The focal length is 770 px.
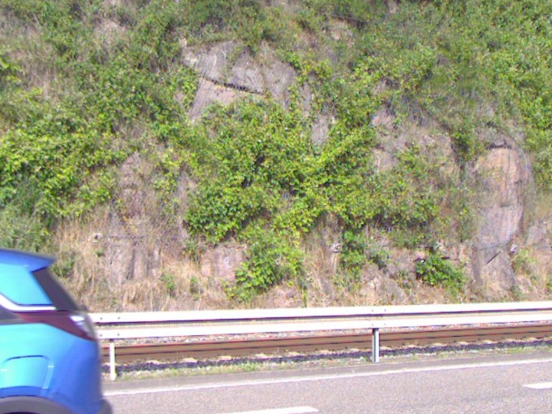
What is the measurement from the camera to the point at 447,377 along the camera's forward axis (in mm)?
8881

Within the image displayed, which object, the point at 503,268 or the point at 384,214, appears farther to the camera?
the point at 503,268

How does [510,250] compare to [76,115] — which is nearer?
[76,115]

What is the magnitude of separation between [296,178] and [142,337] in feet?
47.3

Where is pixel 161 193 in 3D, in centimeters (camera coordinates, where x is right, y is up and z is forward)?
(-245, 27, 1633)

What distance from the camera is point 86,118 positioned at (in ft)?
52.2

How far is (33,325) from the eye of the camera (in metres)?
4.03

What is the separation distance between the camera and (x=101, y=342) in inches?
162

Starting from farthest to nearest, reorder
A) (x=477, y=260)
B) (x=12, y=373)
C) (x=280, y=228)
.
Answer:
(x=477, y=260) → (x=280, y=228) → (x=12, y=373)

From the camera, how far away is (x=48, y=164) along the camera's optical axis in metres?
14.9

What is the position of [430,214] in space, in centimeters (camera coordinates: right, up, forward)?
(397, -21, 1995)

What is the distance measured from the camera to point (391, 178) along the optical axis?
19.6 m

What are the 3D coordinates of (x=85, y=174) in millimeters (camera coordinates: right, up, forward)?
(-3886, 624, 15551)

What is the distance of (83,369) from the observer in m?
4.08

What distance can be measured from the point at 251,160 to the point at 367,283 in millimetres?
4085

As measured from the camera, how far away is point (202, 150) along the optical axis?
17.3m

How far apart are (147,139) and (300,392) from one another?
9930mm

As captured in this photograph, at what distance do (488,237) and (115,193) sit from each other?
424 inches

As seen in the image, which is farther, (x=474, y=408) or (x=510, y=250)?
(x=510, y=250)

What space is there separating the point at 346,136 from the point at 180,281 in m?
14.7

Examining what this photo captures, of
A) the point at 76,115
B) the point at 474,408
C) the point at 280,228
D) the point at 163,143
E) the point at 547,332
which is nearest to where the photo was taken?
the point at 474,408

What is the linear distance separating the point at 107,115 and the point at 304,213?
16.6 feet

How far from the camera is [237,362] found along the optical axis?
15.0 ft
